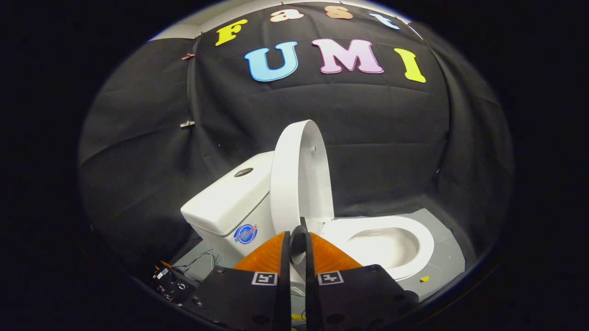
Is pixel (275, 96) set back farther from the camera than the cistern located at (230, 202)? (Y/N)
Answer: Y
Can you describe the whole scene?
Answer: A white toilet stands in front of a black cloth backdrop, seen through a round wide-angle lens. Large colourful letters spelling "Fast UMI" are fixed along the top of the backdrop. A black gripper with orange parts and square black-and-white markers reaches in from the bottom, and some wires and a small black device lie on the left.
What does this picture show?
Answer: A gripper is held in front of a white toilet with its lid raised, with colourful letters on the wall behind it.
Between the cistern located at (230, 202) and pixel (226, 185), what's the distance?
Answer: About 4 in apart.
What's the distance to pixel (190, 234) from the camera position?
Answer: Roughly 38 in from the viewpoint.
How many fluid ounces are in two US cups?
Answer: 16 fluid ounces
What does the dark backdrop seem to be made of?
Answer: Black fabric
